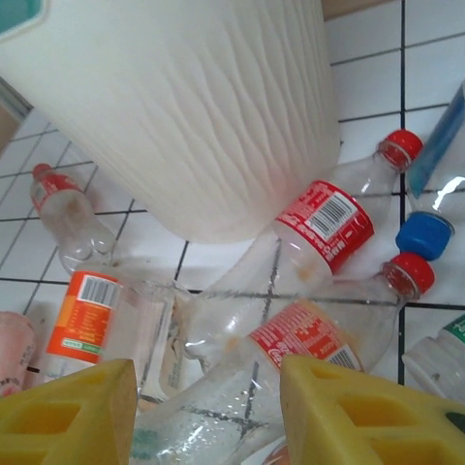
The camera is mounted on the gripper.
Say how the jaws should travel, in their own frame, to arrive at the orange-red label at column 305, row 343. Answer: 6.0 cm right / 8.2 cm down / 10.3 cm forward
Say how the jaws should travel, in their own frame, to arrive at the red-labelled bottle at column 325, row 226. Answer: 8.7 cm right / 4.1 cm down / 17.7 cm forward
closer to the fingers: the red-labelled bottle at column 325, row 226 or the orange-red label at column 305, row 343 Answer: orange-red label
